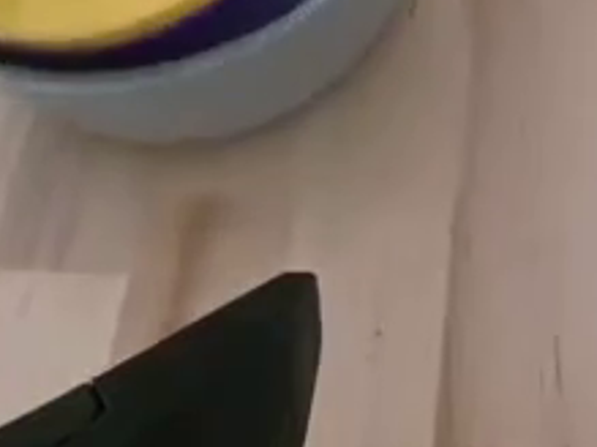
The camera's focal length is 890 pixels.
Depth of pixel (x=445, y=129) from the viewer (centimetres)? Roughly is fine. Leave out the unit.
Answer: 27
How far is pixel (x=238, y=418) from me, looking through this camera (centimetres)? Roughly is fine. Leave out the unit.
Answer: 9
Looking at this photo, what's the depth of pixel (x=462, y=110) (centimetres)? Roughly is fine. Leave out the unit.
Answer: 27
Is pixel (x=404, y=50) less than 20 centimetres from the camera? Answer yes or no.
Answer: No.
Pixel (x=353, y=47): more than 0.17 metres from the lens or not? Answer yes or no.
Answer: Yes.
